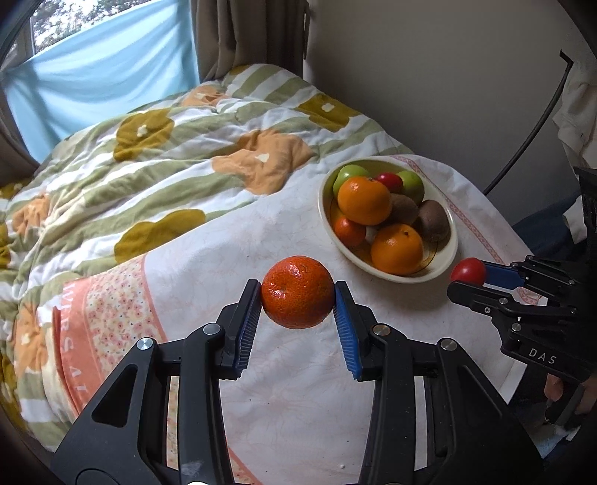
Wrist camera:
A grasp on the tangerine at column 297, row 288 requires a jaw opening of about 3.6 centimeters.
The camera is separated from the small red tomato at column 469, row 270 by 13.6 centimeters.
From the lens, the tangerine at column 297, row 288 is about 10.2 centimeters away.
